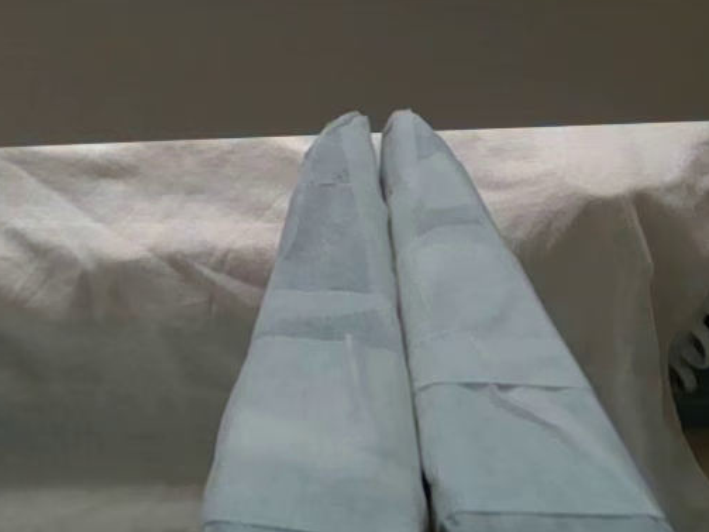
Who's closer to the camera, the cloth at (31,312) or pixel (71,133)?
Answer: pixel (71,133)
